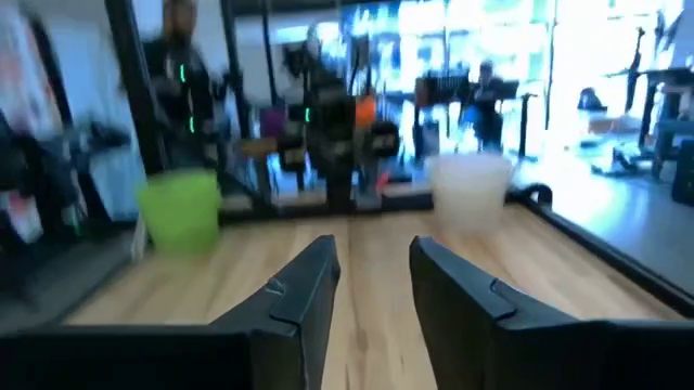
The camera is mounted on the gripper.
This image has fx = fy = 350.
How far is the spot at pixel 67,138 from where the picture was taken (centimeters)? Approximately 80.9 cm
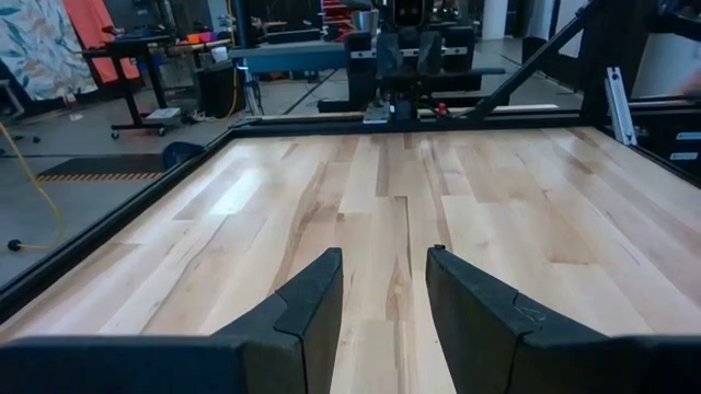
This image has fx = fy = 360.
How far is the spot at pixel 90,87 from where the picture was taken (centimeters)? Approximately 501.8 cm
